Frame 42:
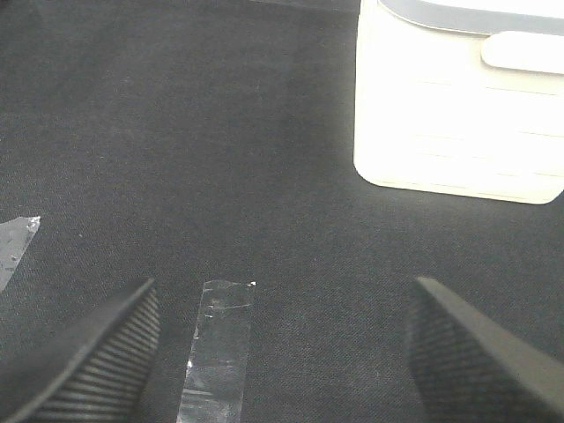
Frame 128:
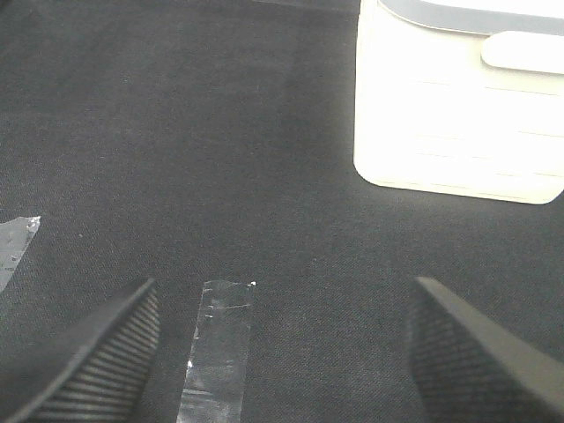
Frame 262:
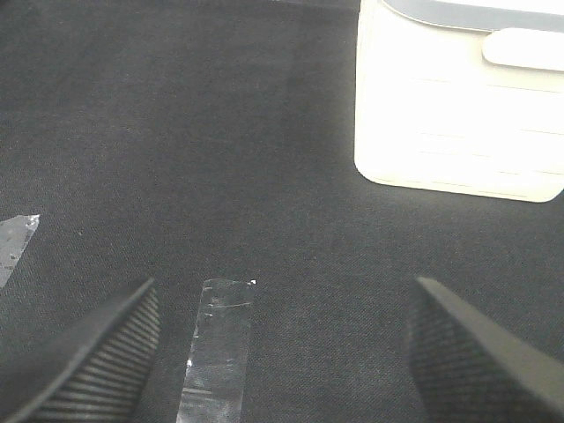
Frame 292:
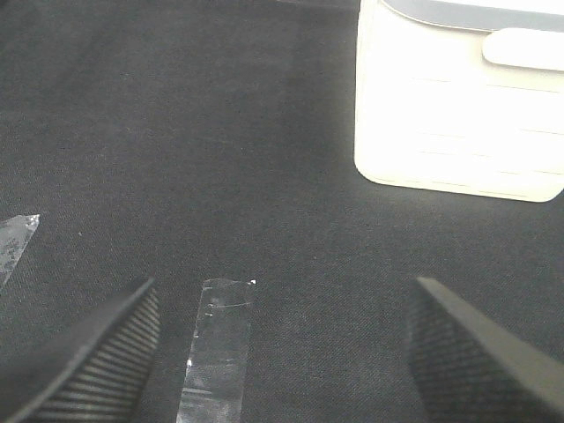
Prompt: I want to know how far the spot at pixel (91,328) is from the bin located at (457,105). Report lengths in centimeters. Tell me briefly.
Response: The distance is about 34.6 centimeters.

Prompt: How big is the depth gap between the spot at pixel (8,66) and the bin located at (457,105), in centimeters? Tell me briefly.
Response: About 18.9 centimeters further away.

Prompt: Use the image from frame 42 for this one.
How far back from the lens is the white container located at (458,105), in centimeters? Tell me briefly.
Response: About 36.6 centimeters.

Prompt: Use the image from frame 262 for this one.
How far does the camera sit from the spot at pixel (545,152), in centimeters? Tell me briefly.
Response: Somewhere near 39.2 centimeters.

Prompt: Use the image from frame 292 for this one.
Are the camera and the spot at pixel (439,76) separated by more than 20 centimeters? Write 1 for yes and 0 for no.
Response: 1

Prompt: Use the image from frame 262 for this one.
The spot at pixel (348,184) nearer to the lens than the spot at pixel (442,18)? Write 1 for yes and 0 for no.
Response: 0

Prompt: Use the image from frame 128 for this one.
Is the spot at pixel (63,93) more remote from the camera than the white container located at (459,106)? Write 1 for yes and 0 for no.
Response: 1

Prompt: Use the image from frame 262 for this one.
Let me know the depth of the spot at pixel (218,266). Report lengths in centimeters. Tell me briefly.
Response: 39.5 centimeters.

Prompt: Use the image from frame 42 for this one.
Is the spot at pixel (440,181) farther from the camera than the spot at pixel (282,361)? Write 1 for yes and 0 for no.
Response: 1

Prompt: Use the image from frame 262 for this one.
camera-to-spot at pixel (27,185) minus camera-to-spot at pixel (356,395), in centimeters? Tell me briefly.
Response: The spot at pixel (27,185) is farther by 10.8 centimeters.

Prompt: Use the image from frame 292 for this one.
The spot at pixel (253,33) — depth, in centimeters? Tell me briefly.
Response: The spot at pixel (253,33) sits about 62.1 centimeters away.

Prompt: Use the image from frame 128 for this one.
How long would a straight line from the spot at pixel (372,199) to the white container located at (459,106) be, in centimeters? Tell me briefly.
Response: I'd say 12.6 centimeters.

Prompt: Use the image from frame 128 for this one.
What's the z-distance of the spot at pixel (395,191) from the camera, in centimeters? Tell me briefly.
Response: Roughly 45.9 centimeters from the viewpoint.

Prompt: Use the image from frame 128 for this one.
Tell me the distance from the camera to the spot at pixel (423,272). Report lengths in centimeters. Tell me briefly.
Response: It's 40.1 centimeters away.

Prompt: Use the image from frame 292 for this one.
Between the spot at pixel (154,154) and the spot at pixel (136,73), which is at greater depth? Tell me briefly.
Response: The spot at pixel (136,73) sits farther back.

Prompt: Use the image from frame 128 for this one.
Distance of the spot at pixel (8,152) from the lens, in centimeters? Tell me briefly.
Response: Close to 47.1 centimeters.

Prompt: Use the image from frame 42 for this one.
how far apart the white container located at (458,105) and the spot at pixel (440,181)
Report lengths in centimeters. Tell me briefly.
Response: My estimate is 10.0 centimeters.

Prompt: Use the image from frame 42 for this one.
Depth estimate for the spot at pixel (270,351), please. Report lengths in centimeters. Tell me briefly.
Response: Depth: 35.1 centimeters.

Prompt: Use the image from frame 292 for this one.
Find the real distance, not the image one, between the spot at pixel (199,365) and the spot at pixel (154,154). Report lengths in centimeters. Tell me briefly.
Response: Around 23.2 centimeters, point to point.

